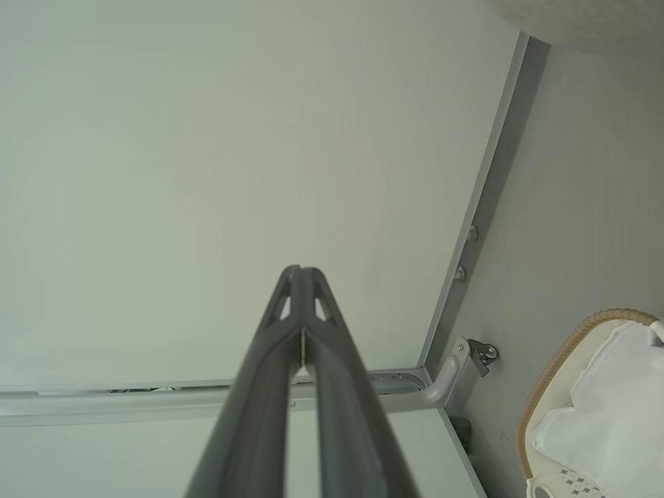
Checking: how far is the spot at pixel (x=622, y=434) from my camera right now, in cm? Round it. 44 centimeters
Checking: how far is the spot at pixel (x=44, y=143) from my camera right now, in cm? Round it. 50 centimeters
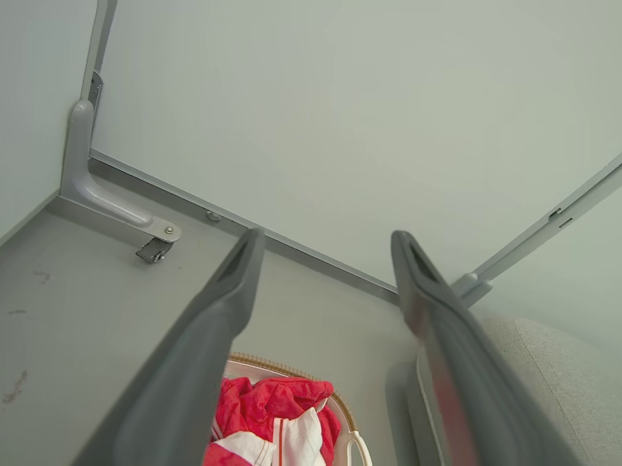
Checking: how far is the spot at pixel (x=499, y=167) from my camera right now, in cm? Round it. 65 centimeters
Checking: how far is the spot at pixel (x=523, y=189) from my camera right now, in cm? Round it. 68 centimeters
